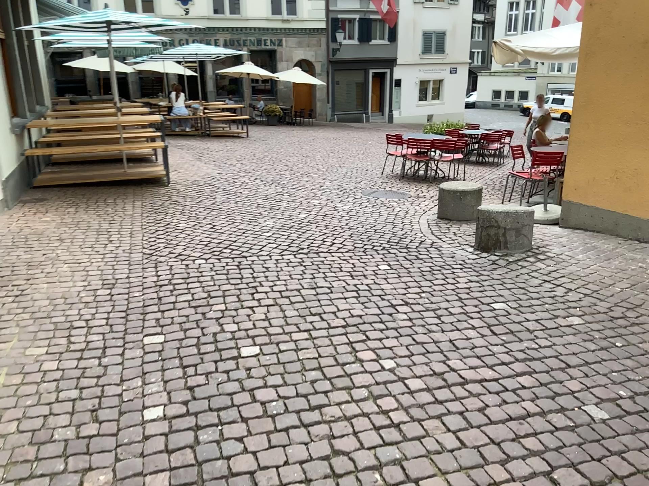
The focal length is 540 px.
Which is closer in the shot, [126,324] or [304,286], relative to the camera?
[126,324]

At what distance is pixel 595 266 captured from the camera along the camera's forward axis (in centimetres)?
457

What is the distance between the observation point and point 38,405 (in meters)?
2.49

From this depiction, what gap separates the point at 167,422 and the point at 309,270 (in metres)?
2.07

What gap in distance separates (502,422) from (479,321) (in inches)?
43.5

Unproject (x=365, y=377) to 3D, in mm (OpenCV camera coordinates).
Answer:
(234, 681, 2740)

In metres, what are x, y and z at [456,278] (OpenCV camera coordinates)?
(1.07, 0.28, 4.22)

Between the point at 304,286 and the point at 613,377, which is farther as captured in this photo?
the point at 304,286

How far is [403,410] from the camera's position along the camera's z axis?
8.09ft

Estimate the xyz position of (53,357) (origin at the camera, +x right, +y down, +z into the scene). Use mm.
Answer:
(-1434, 614, 2910)

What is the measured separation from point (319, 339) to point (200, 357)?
684 mm

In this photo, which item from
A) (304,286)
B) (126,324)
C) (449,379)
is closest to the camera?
(449,379)

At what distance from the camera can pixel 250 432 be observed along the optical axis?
230 cm

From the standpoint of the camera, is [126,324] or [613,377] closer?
[613,377]

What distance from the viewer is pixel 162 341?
3104 mm

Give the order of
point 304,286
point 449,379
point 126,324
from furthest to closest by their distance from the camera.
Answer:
1. point 304,286
2. point 126,324
3. point 449,379

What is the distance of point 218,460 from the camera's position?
83.8 inches

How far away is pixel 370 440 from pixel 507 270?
2.61m

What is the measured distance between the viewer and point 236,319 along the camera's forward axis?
3.40 m

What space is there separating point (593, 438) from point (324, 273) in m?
2.32

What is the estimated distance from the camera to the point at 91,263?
4.42m

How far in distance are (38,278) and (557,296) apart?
12.7ft

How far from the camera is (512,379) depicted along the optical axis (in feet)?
8.93
